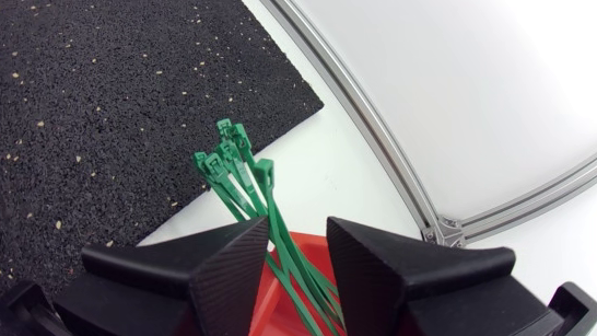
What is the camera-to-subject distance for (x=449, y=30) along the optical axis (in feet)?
1.005

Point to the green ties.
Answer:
[236, 169]

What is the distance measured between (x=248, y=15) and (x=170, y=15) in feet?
0.439

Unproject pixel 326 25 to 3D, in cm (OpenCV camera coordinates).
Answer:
(5.1, -26.4, 40.4)

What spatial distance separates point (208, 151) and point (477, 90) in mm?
417

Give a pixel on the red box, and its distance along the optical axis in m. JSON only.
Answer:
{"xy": [262, 327], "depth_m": 0.113}

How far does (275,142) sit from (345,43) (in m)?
0.265

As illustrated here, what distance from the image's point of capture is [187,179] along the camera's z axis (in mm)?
173

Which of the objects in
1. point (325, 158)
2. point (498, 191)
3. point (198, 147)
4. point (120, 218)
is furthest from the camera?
point (498, 191)

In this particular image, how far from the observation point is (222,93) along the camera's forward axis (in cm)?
22.8

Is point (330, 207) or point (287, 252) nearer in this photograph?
point (287, 252)

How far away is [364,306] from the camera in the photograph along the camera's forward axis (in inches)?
2.44

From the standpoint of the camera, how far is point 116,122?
145 millimetres

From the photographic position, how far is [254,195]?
125 millimetres

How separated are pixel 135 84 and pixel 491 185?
566 mm

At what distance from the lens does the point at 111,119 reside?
0.142m

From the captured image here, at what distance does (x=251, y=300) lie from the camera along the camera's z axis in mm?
81

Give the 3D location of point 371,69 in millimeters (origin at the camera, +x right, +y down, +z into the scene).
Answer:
(131, -176, 408)

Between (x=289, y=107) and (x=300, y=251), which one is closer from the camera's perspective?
(x=300, y=251)
